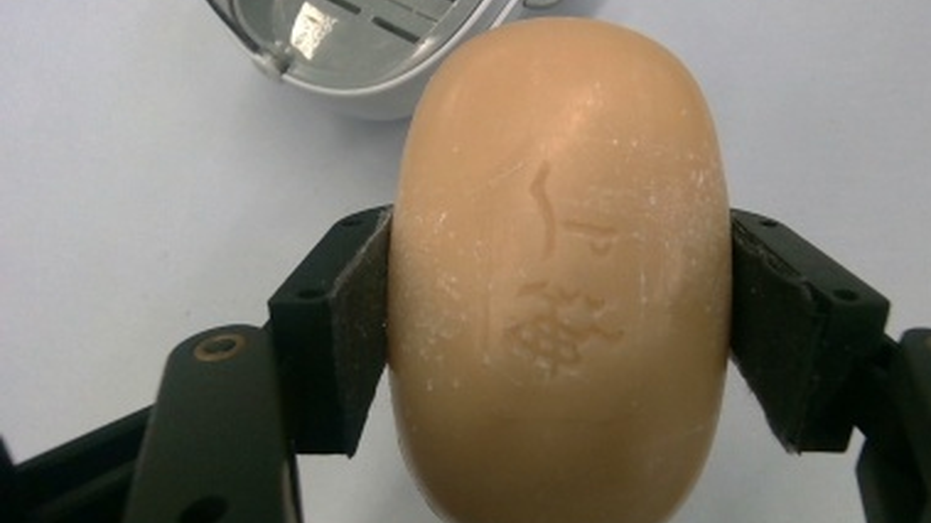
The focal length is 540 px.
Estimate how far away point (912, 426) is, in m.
0.06
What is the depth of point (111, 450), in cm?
6.6
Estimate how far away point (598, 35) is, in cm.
9.0
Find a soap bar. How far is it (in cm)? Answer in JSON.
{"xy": [558, 300], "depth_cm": 7.7}
